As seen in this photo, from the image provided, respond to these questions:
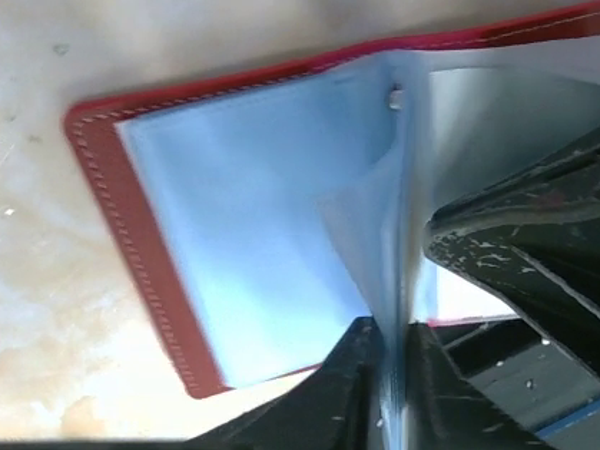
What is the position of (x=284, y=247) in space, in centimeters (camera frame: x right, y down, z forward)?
(-0.4, 0.6, 17.9)

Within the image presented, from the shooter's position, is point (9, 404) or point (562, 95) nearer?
point (562, 95)

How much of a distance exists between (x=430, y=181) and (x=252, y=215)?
49mm

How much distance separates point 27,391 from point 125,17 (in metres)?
0.12

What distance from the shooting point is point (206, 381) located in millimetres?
207

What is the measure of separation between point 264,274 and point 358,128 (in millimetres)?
52

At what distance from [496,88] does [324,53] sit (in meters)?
0.04

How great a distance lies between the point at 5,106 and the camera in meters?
0.15

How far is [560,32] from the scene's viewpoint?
162 mm

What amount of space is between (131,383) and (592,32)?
174 mm

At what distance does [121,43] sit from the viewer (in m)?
0.14

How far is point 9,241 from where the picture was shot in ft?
0.55

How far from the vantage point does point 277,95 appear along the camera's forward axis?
15.5 centimetres

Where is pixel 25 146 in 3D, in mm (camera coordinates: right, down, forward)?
(-62, -18, 153)

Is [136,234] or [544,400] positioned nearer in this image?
[136,234]

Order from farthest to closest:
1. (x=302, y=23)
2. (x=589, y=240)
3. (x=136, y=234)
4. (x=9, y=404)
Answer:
(x=9, y=404) > (x=136, y=234) > (x=302, y=23) > (x=589, y=240)

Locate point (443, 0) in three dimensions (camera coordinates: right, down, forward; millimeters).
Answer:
(36, -56, 153)

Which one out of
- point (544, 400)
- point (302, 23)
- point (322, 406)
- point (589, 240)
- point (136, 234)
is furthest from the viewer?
point (544, 400)

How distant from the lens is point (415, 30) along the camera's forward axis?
0.15m

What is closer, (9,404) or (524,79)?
(524,79)

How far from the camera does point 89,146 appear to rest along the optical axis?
0.16 meters

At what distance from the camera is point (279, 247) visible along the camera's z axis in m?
0.18

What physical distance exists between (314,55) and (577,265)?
0.08 meters
